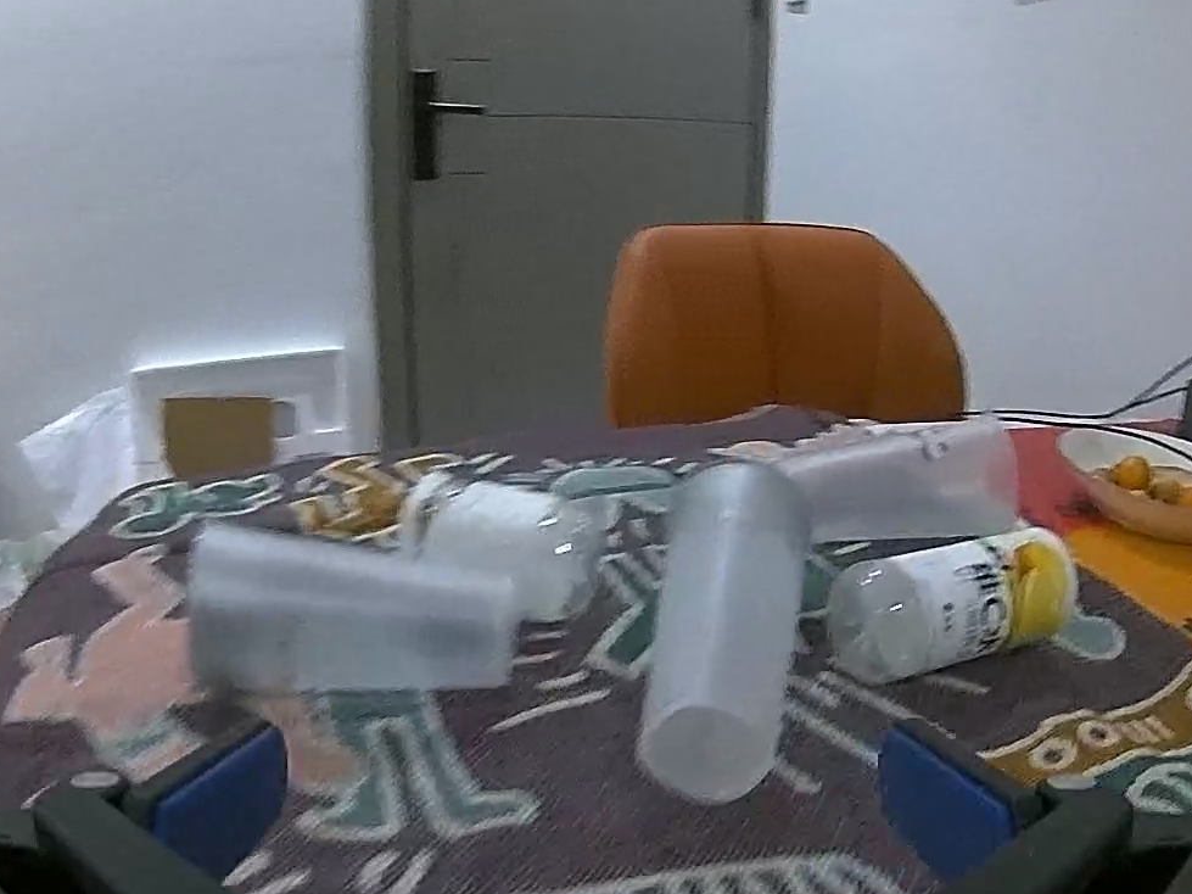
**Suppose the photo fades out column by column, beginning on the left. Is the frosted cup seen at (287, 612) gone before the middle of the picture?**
yes

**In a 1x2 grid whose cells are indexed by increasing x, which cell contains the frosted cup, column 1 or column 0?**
column 0

